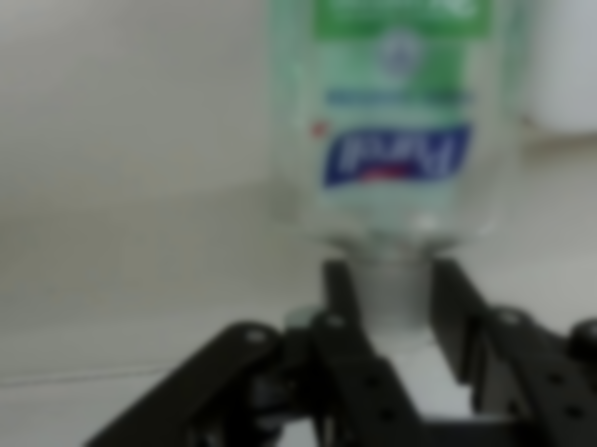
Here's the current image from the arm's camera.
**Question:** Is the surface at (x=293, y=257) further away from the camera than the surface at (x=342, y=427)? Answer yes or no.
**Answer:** yes

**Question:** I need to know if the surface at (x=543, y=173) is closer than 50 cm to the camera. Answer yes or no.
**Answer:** yes

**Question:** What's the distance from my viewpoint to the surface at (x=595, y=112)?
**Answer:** 23.3 cm

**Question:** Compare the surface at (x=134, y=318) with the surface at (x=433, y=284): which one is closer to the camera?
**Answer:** the surface at (x=433, y=284)

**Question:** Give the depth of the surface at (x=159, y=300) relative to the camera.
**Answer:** 26.2 cm

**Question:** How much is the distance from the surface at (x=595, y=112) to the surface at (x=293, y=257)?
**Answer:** 14.5 cm

